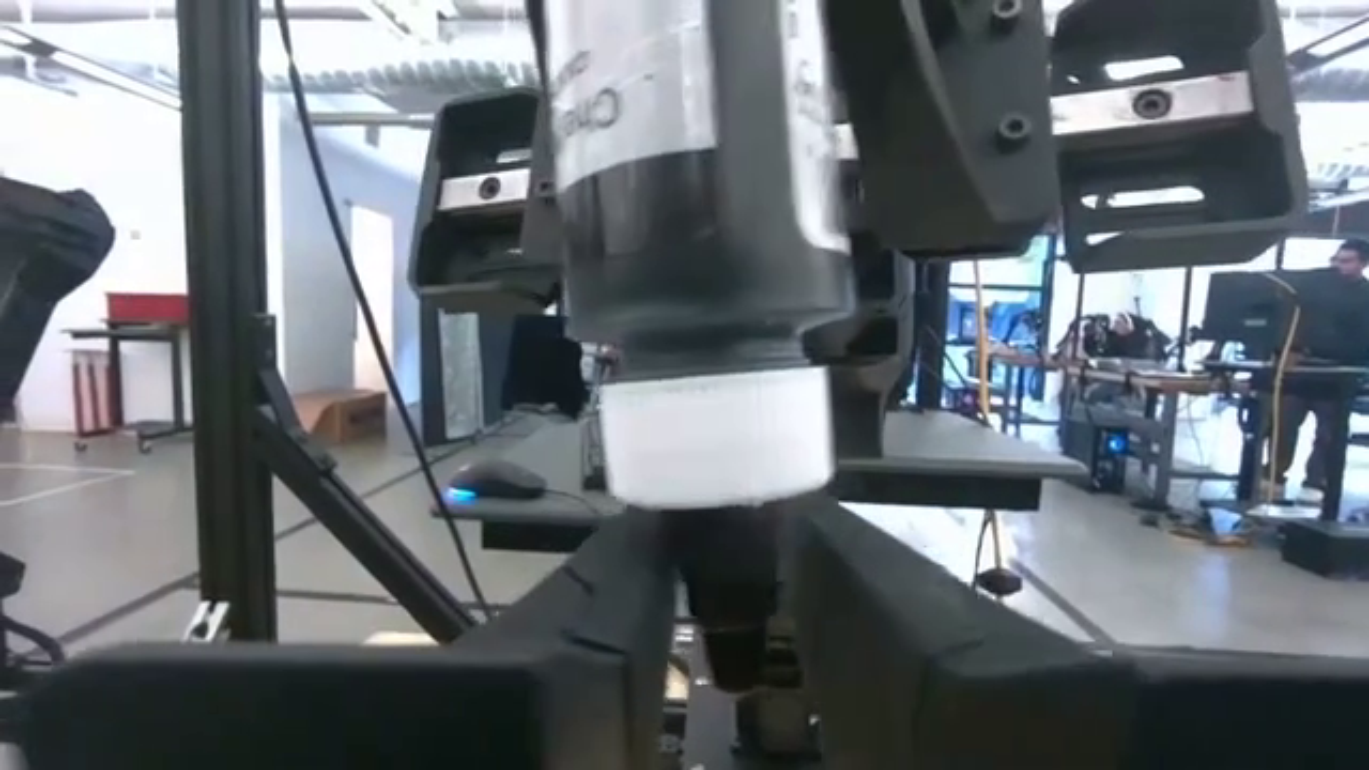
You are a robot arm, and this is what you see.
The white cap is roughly 1.6 cm across.
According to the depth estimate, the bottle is 8.5 cm from the camera.
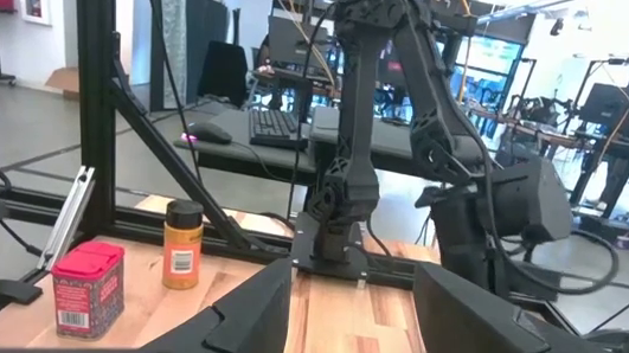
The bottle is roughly 4.2 cm across.
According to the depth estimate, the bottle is 47.6 cm from the camera.
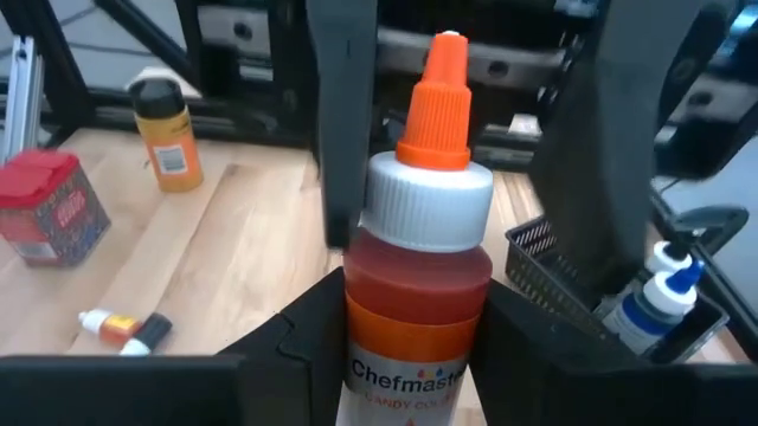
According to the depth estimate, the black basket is 32.9 cm from the camera.
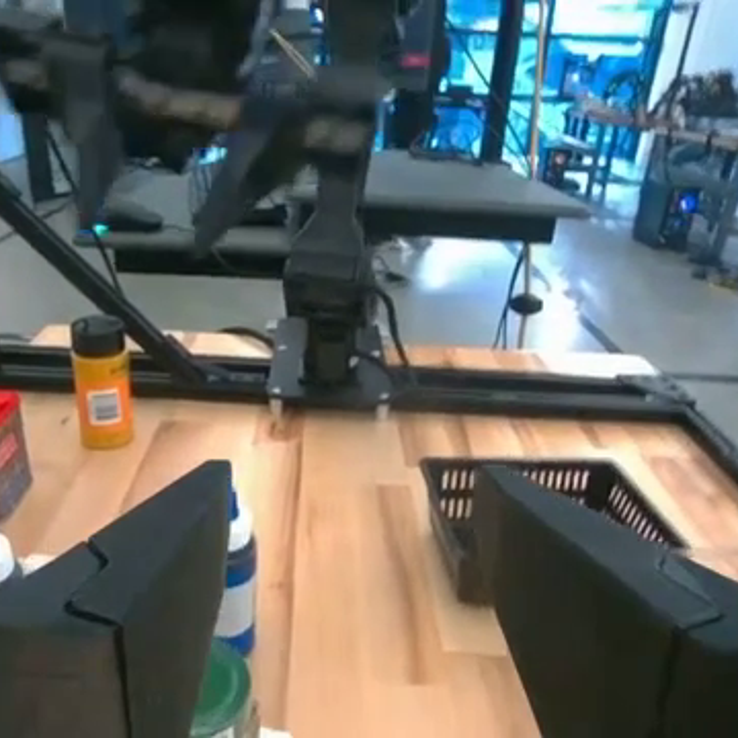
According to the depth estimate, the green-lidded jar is 24.2 cm from the camera.
